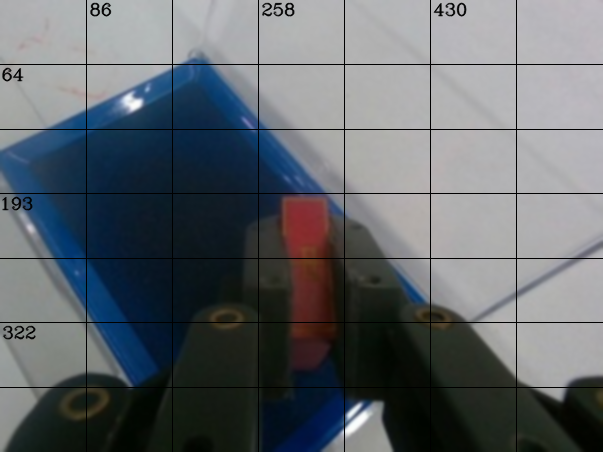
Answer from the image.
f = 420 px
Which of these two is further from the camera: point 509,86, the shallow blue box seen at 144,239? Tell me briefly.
The farther one is point 509,86.
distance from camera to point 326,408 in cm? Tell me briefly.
It's about 11.6 cm away.
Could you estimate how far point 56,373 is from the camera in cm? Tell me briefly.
Roughly 12.0 cm.
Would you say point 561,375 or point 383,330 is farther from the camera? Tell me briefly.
Point 561,375 is more distant.
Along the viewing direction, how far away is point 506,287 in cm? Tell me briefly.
I'd say 16.0 cm.
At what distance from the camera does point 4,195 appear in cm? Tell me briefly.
14.1 cm.
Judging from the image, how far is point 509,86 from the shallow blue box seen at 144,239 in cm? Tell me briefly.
About 18.0 cm.
